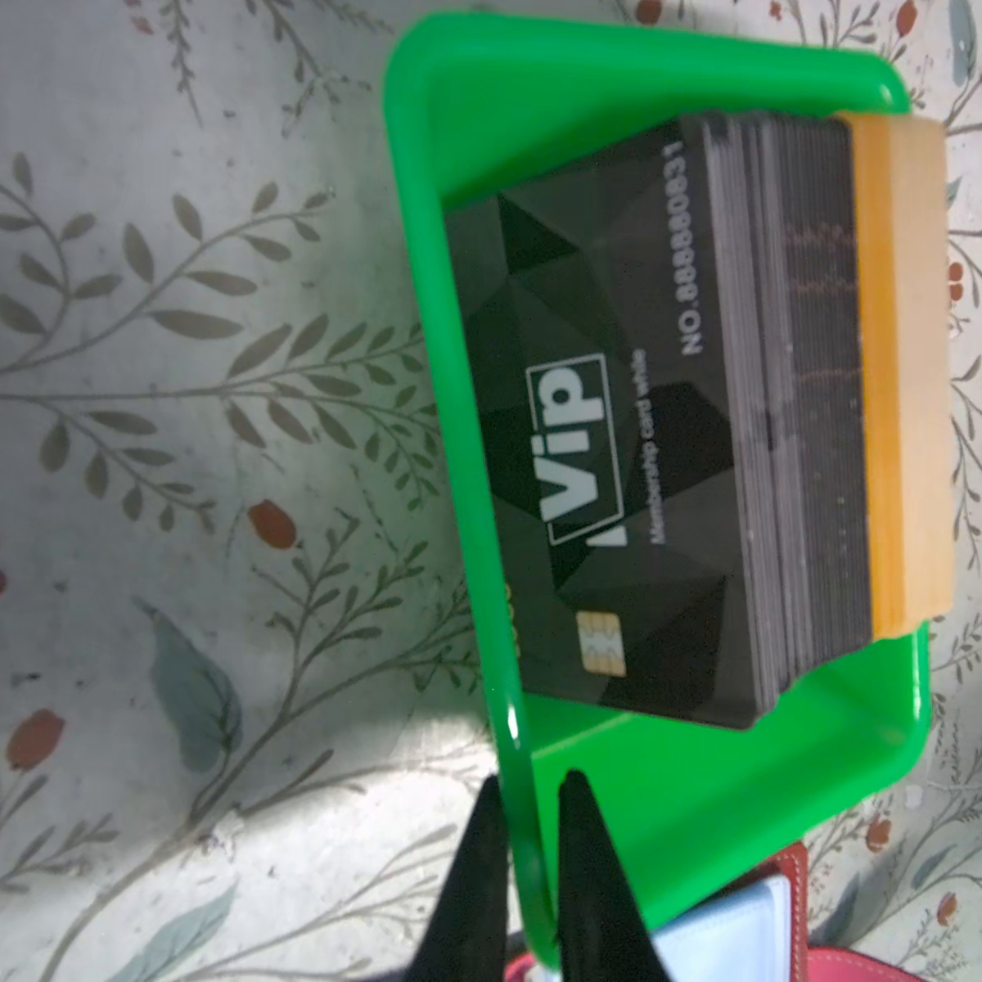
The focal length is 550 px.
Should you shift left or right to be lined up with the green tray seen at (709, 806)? Right
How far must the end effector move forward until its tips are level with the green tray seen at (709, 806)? 1.1 centimeters
